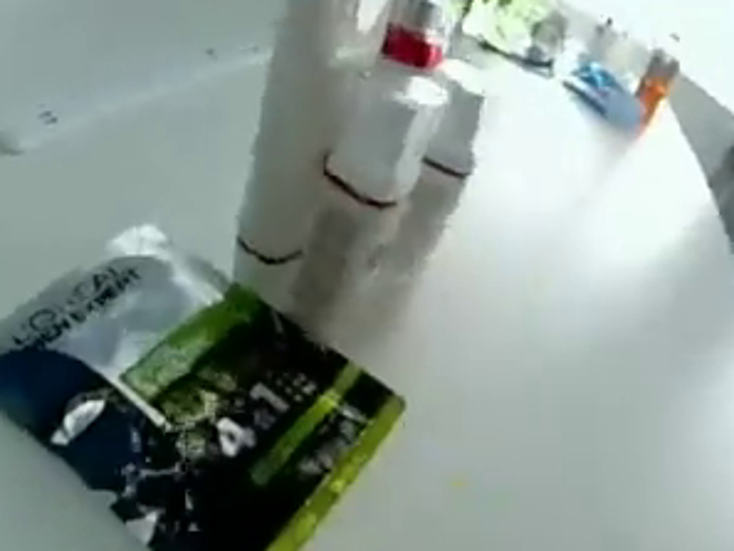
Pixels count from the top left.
distance from camera to the round white table at pixel <641, 423>, in mm? Reply in plain English.

In camera coordinates, the round white table at pixel <641, 423> has a depth of 274 mm.

distance camera the flat white bar at pixel <122, 100>
(Unit: mm) Reply in plain English.

Measured from the camera, the flat white bar at pixel <122, 100> is 356 mm away.

How far away from the viewer does the upright white tube at pixel <320, 53> sit, in mm? Reply in plain English.

The range from the camera to the upright white tube at pixel <320, 53> is 151 mm.

camera distance: the point at <105, 500> less than the point at <542, 386>?

yes

Does the camera see the point at <376, 534> from a shorter distance than the point at <92, 532>?

no

The point at <342, 161> nearer to the lens than the point at <142, 65>?

yes

i need the depth for the point at <690, 394>
(Unit: mm) Reply in plain English.

The point at <690, 394> appears at a camera distance of 318 mm.

